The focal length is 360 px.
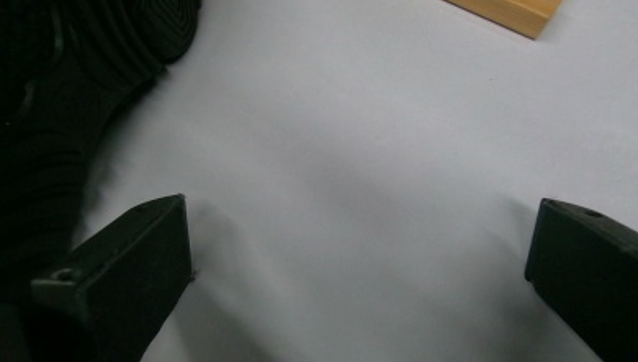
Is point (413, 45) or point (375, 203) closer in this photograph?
point (375, 203)

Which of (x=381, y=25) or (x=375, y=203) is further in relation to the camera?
(x=381, y=25)

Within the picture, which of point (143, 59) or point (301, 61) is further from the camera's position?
point (301, 61)

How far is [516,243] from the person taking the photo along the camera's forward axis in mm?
105

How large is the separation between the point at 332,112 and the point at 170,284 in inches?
3.01

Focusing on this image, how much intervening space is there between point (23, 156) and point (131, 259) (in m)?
0.046

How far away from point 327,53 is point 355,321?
96mm

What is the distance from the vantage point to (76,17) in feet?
0.290

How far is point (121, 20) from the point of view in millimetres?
100

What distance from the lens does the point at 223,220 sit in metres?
0.108

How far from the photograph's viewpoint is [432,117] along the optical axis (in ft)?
0.407

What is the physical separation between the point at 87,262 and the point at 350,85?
0.100 m

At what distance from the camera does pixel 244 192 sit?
0.112 metres

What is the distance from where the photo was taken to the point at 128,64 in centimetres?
10.8

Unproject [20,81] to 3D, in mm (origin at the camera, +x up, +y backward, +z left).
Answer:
(22, -78, 66)

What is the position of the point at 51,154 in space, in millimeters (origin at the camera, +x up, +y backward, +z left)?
(7, -88, 66)

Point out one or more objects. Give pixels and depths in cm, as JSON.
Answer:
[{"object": "ribbed black sole", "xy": [64, 90], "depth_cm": 8.9}]

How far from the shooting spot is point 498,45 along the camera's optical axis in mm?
138
